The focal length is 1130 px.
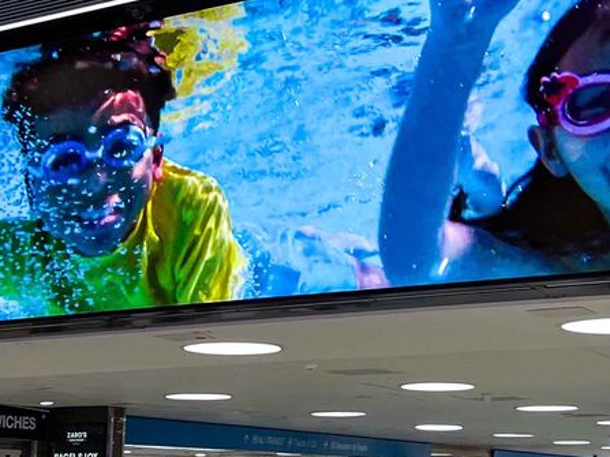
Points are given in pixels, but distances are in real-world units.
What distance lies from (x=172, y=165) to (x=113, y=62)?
31.5 inches

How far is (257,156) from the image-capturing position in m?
5.98

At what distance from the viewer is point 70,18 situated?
6.70m

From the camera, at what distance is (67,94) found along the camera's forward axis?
21.8ft

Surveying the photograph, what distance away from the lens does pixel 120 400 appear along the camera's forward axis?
46.1 feet

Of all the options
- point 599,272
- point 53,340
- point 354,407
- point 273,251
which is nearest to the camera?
point 599,272

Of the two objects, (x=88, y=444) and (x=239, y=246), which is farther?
(x=88, y=444)

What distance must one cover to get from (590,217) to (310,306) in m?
1.49

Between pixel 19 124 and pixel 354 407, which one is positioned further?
pixel 354 407

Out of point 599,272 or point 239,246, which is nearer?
point 599,272

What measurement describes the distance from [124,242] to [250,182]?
2.74 ft

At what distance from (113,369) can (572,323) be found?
4.18 m

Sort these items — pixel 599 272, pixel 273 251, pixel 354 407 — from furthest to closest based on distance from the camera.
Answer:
pixel 354 407 > pixel 273 251 > pixel 599 272

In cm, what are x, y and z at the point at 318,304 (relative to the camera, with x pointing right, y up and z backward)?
(7, -38, -569)

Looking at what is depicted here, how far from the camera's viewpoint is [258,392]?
12.5 meters

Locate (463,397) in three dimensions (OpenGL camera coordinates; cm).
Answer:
(183, -197, -1325)

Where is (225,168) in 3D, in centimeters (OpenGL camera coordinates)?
(-43, 32, -606)

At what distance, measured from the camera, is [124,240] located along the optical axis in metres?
6.26

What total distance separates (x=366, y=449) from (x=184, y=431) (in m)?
6.33

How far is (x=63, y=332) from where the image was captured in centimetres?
667

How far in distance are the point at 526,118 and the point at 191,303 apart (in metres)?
2.00

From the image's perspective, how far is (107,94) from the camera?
256 inches

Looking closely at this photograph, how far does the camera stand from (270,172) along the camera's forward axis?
592 centimetres
